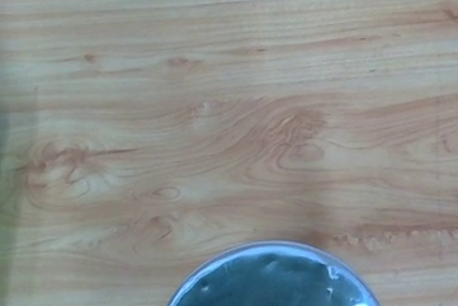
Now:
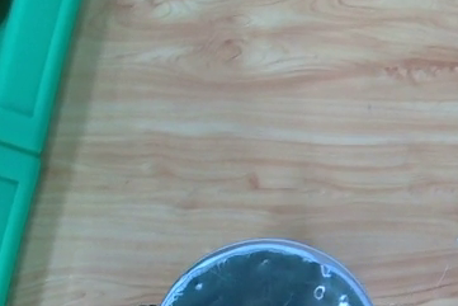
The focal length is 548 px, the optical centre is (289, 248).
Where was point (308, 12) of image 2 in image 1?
[244, 179]
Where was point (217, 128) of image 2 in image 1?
out of view
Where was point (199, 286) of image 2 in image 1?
moved
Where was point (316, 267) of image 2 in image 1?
moved
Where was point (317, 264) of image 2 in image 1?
moved
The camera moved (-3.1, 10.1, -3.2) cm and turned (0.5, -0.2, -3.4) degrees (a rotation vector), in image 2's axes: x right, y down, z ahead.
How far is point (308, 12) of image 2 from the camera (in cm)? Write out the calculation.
Match in image 1: (244, 179)
Lens distortion: small
Without the rotation = (244, 179) rotated by (-0.5, 0.2, 3.4) degrees = (250, 181)
Shift in y = 181 - 12 = 169 px
Pixels from centre = 181 - 248 = -67 px
Depth = (focal length · move down - pixels from centre · move ahead) / shift = (548 · 10.1 - (-67) · (-3.2)) / 169 = (5534.8 - 214.4) / 169 = 5320.4 / 169 = 31.5 cm
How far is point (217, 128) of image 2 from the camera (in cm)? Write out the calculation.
Match in image 1: out of view, so can't triangulate
Depth ≈ 30.5 cm
